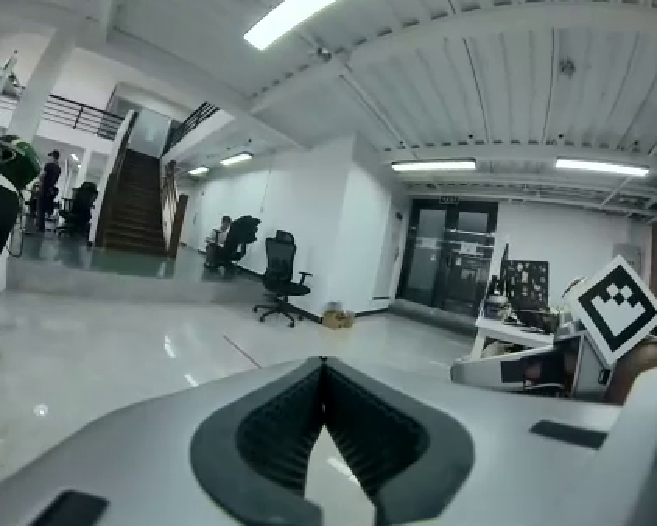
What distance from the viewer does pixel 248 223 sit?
3.668 metres

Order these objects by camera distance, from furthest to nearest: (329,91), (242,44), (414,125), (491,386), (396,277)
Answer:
(396,277), (414,125), (329,91), (242,44), (491,386)

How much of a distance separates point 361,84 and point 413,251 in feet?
11.897

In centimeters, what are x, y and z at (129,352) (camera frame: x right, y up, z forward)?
(-139.3, -66.1, 130.8)

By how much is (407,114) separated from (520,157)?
1.587 metres

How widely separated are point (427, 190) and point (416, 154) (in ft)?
4.849

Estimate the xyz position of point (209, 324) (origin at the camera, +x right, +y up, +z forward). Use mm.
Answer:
(-1235, -657, 2256)

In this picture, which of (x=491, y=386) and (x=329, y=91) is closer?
(x=491, y=386)

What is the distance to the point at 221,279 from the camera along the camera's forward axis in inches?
130.35

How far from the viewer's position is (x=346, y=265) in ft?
11.314

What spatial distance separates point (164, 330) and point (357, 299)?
9.218 ft

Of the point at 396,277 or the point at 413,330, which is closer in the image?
the point at 413,330

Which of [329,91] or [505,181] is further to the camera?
[505,181]

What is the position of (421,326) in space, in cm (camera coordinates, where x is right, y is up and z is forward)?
(171.3, -117.9, 415.8)

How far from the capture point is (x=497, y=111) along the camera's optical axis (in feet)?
6.490

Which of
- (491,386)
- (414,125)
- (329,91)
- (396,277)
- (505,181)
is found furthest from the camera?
(396,277)

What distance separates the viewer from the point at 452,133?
2638mm

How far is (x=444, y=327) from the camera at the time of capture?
4.201m

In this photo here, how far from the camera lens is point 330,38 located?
1565mm

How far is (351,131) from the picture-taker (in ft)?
10.377

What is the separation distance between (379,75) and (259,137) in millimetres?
2674

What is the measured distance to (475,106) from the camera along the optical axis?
6.642ft

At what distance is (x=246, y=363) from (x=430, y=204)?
4.724m
